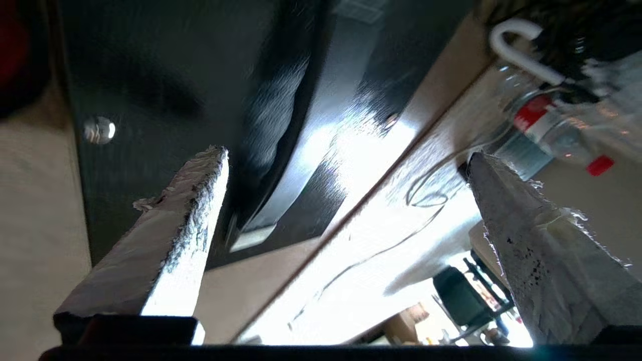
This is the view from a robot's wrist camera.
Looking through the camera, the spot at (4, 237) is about 10.3 inches away.
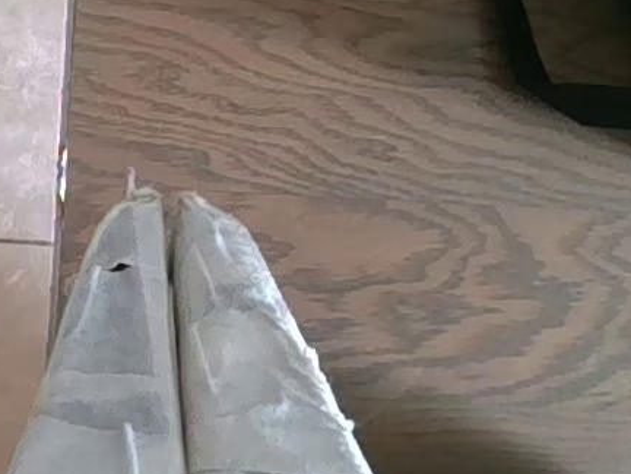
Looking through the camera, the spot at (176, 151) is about 23.7 inches away.
